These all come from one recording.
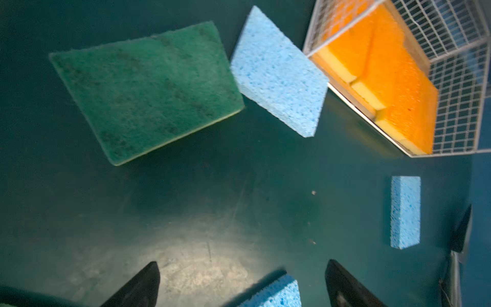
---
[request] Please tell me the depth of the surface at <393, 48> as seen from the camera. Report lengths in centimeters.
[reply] 23.9
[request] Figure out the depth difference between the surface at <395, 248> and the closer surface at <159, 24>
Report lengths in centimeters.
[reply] 15.1
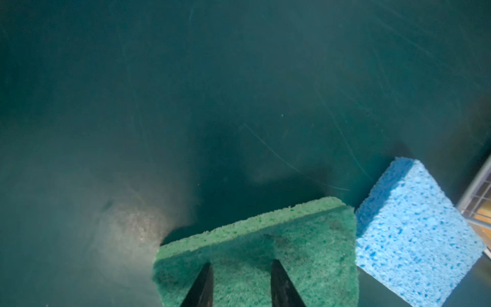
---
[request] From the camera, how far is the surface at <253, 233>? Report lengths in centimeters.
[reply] 9.9
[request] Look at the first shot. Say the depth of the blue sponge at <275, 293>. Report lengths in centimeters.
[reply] 18.1
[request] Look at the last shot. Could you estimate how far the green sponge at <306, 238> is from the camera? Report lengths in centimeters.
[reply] 9.9
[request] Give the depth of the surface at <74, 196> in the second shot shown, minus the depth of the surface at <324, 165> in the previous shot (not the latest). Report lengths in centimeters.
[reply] -13.8
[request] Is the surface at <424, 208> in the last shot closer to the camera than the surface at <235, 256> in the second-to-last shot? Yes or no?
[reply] yes
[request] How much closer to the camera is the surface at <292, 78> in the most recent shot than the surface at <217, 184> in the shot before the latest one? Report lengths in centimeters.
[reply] 6.7
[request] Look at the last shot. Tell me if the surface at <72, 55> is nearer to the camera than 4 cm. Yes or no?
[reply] no
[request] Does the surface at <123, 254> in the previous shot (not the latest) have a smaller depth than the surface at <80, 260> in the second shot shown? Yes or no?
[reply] no
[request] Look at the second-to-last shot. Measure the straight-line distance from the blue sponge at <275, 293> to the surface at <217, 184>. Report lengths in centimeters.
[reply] 12.4
